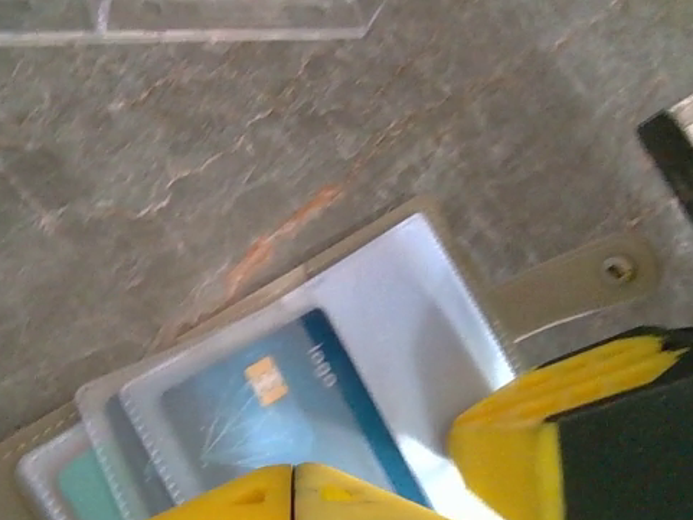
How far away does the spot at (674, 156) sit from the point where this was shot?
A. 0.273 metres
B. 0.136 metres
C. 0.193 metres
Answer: B
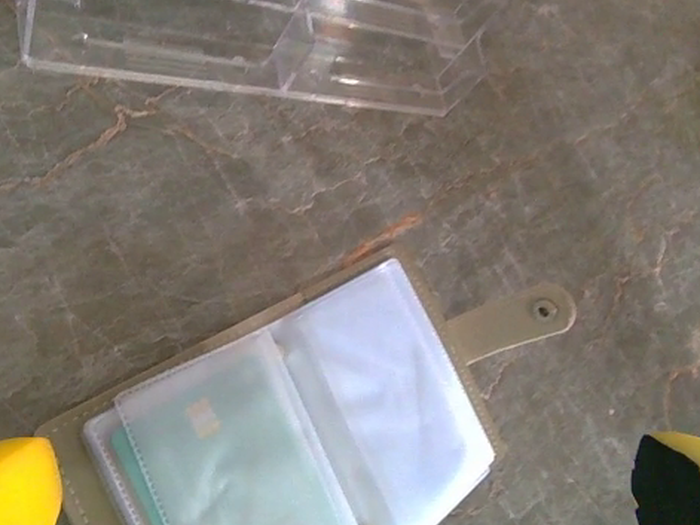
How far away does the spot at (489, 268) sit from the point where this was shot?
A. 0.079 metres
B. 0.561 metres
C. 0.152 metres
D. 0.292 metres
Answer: D
